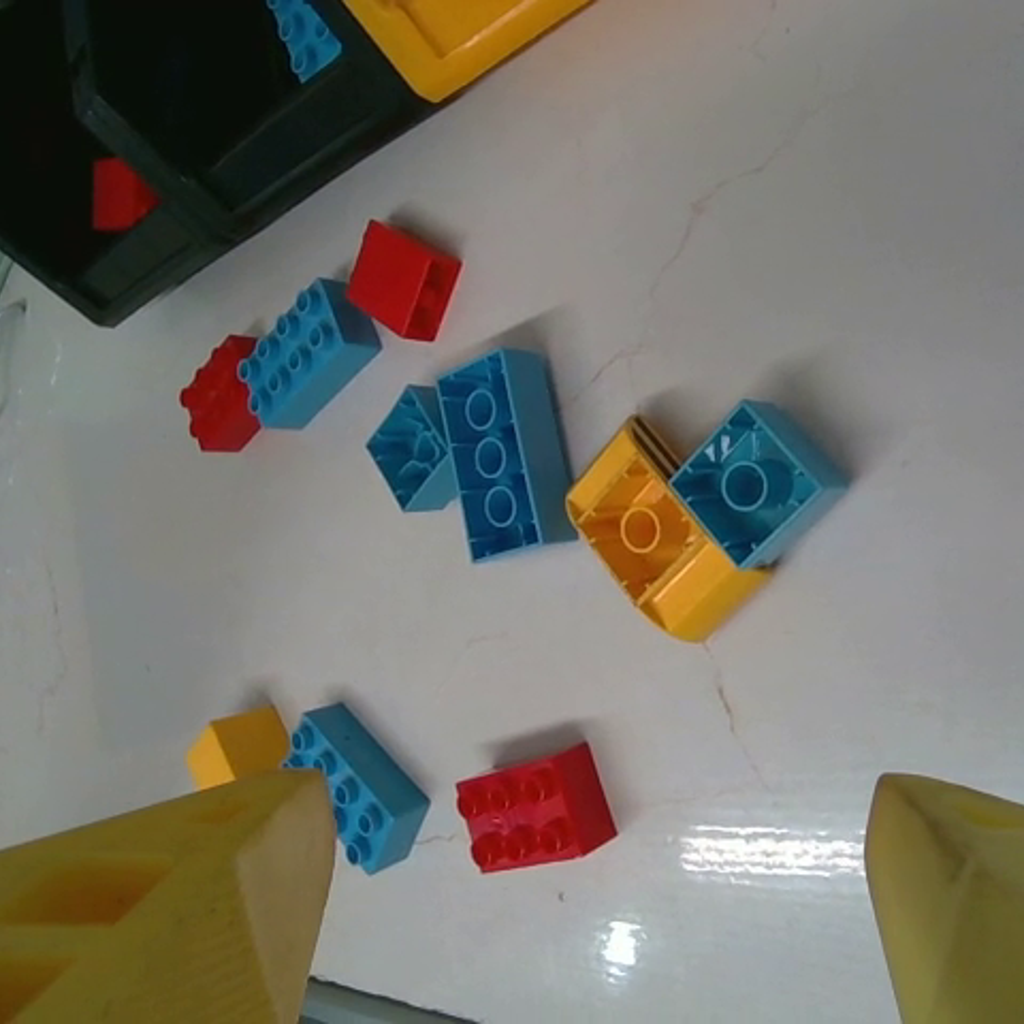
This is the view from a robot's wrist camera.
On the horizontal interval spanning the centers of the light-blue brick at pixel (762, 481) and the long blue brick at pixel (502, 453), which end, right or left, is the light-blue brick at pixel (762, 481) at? right
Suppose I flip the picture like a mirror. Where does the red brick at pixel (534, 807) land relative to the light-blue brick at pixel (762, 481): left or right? right
